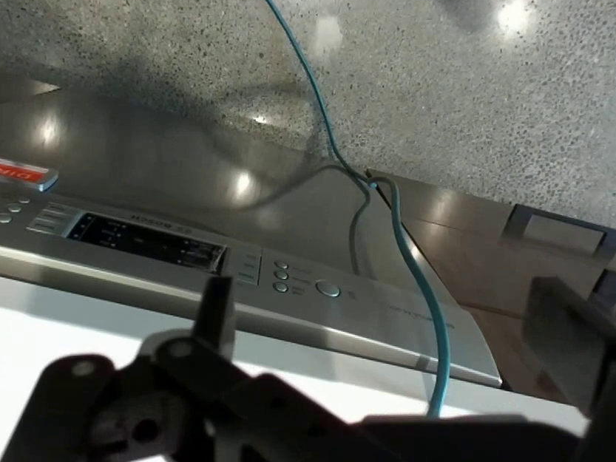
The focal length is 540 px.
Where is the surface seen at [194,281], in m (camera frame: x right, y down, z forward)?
(-0.084, 0.037, 0.393)

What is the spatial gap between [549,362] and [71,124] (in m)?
0.760

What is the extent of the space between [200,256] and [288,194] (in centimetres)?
34.0

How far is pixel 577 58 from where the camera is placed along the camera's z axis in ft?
3.735

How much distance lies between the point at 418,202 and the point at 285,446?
89.1 cm

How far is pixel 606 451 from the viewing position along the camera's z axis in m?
0.079

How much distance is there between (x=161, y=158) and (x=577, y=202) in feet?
3.121

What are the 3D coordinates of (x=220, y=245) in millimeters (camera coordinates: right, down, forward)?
(-75, 12, 459)

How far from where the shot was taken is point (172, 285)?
382 mm

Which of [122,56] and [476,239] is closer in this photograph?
[476,239]

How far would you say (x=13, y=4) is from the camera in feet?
3.409

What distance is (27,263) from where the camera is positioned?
369 mm

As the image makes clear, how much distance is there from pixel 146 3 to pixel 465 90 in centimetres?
66.2

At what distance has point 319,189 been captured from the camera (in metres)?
0.832

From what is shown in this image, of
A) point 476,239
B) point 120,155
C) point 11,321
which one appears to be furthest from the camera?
point 476,239

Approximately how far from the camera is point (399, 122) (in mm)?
1161

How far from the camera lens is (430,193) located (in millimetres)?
1047

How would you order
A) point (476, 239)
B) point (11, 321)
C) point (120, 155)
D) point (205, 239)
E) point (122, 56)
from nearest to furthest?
1. point (11, 321)
2. point (205, 239)
3. point (120, 155)
4. point (476, 239)
5. point (122, 56)

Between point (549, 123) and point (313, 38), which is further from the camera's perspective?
point (549, 123)

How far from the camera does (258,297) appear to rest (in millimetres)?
402

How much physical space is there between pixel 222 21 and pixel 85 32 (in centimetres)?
27.3

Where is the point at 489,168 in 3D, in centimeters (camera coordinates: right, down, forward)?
(39.1, -13.4, 120.9)

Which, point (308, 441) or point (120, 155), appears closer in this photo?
point (308, 441)
